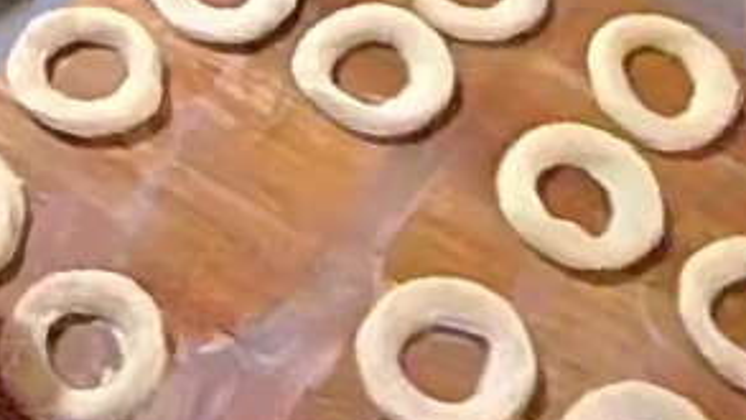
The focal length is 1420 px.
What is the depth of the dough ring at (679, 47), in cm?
75.3
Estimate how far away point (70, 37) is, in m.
0.73
